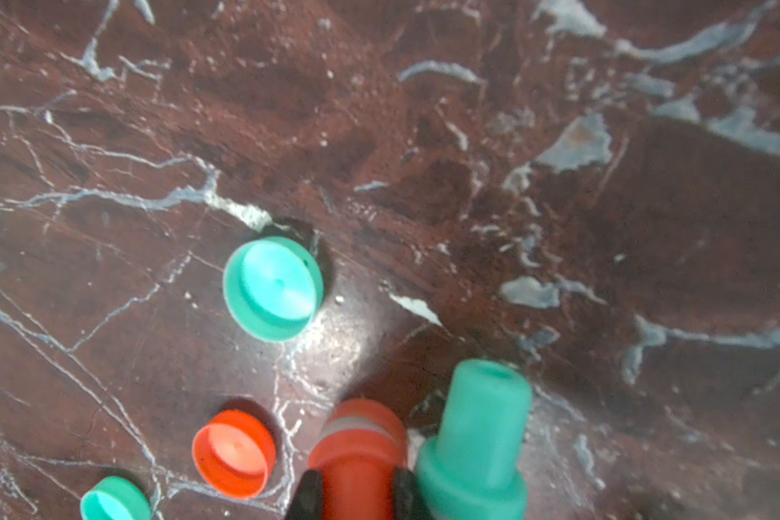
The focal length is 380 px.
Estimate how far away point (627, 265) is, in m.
0.084
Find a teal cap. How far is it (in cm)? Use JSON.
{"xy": [273, 287], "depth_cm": 10.5}
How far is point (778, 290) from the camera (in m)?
0.078
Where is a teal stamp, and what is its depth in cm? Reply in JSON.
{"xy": [474, 454], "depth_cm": 8.4}
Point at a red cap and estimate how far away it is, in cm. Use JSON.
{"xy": [233, 454], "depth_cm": 12.8}
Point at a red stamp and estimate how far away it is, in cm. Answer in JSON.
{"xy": [358, 501], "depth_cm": 8.0}
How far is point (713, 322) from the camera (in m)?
0.082
